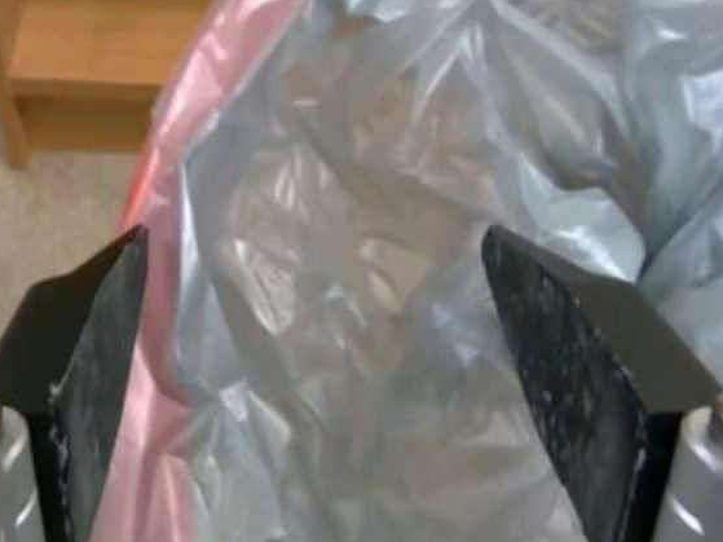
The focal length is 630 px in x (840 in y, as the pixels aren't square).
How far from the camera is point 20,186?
440 mm

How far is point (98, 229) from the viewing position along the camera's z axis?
44.0 cm

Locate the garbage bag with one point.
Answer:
[415,217]

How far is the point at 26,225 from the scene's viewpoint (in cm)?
42.8

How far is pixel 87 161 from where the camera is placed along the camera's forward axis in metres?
0.46

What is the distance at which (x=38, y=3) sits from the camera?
1.405 feet

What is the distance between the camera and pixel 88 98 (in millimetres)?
431

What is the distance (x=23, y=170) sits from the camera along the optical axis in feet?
1.46
